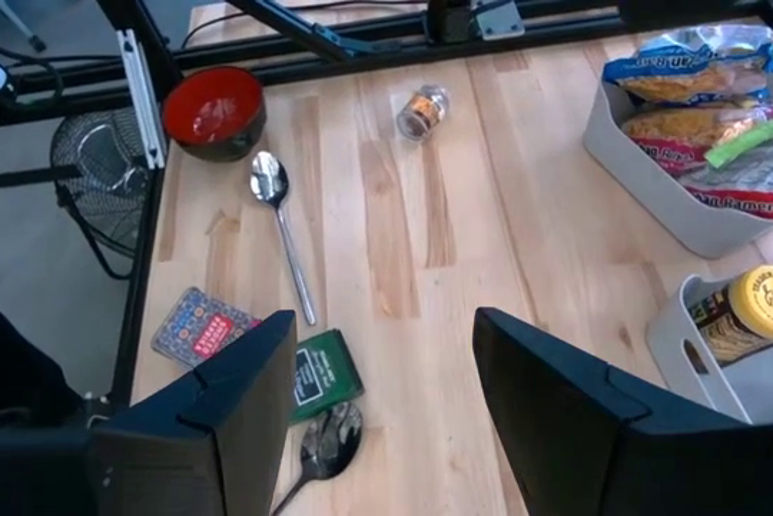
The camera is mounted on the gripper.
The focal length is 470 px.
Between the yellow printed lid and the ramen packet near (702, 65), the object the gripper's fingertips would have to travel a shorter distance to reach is the yellow printed lid.
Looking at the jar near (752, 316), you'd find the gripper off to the left in this shot.
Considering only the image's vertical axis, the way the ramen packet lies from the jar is up.
